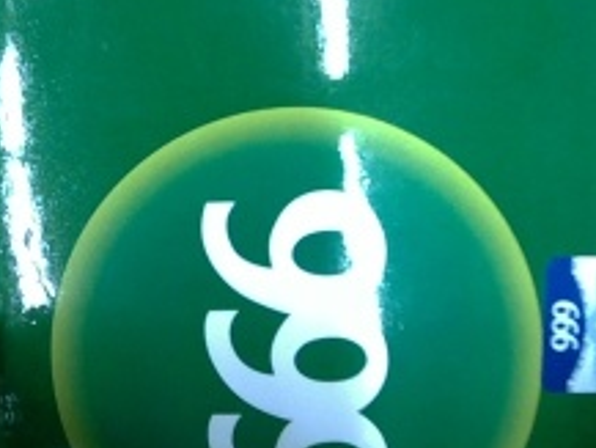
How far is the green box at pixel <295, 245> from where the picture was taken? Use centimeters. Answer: 5.9 cm
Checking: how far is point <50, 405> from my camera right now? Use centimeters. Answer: 5.9 cm
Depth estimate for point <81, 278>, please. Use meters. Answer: 0.058 m
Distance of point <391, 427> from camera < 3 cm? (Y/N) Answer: N
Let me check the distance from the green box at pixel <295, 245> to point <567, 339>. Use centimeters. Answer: 2.9 cm
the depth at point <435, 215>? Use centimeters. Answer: 6.1 cm
